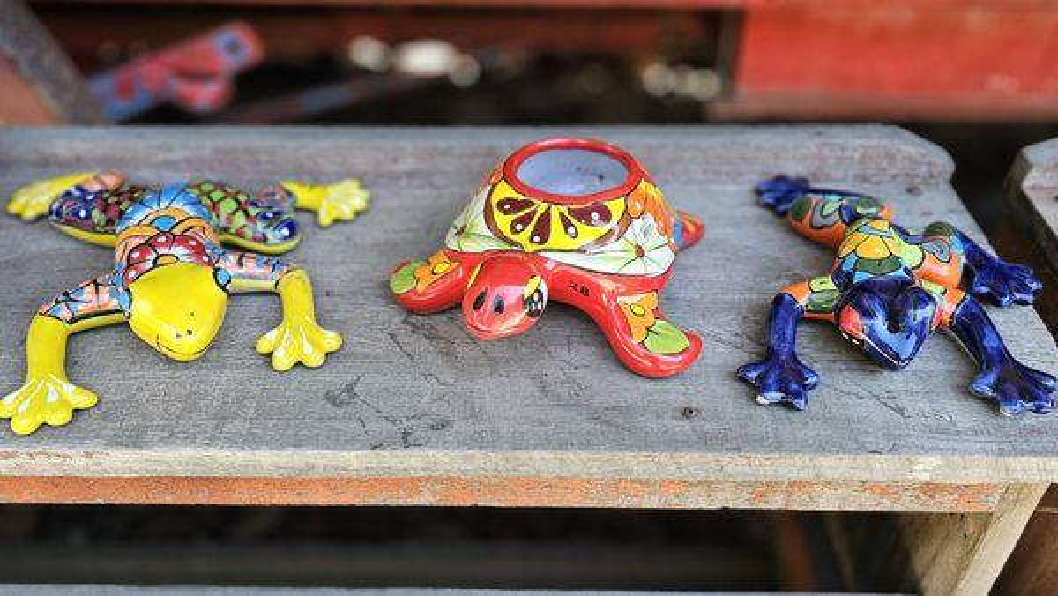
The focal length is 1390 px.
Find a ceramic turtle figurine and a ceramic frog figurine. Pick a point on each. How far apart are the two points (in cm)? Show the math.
Ceramic turtle figurine: pixel (563, 253), depth ~ 81.4 cm
Ceramic frog figurine: pixel (894, 297), depth ~ 80.7 cm
Offset across the image ~ 19.4 cm
Depth offset = 81.4 - 80.7 = 0.7 cm
Straight-line distance = sqrt(offset across the image**2 + depth offset**2) = sqrt(19.4**2 + 0.7**2) = 19.4 cm
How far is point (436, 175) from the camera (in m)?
0.989
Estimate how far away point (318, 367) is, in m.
0.824
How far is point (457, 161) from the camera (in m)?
0.988
